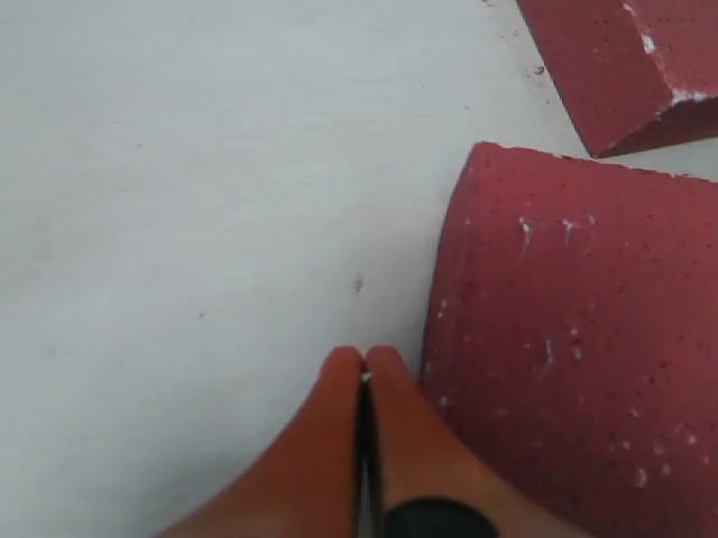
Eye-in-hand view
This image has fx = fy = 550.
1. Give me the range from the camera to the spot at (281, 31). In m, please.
~0.216 m
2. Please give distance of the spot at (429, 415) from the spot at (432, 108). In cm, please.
~16.7 cm
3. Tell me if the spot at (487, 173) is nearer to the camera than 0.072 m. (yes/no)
No
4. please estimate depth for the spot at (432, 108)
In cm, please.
~23.0 cm
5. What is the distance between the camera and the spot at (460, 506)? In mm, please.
~63 mm
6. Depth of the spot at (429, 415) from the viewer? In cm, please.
~8.7 cm
